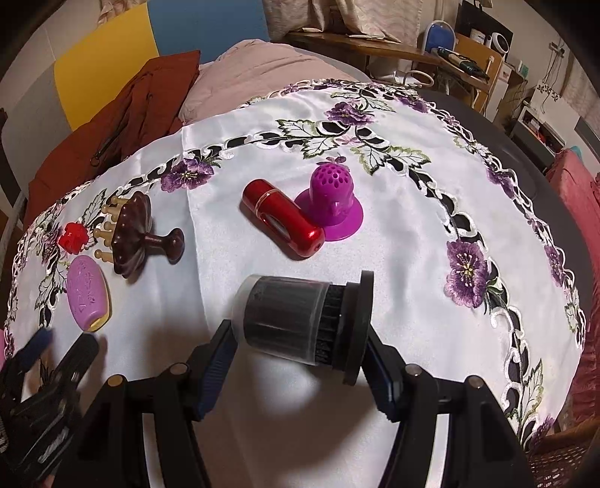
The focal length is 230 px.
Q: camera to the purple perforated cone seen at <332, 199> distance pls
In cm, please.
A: Looks like 14.8cm.
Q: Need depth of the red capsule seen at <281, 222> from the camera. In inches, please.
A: Around 6.1in.
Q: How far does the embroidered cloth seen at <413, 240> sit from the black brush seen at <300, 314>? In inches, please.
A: About 4.6in apart.
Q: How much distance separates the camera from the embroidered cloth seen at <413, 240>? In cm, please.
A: 16.2cm or so.
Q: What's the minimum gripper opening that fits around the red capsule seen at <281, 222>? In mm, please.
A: I'd say 25mm.
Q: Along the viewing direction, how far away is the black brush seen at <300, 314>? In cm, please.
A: That's 9.8cm.
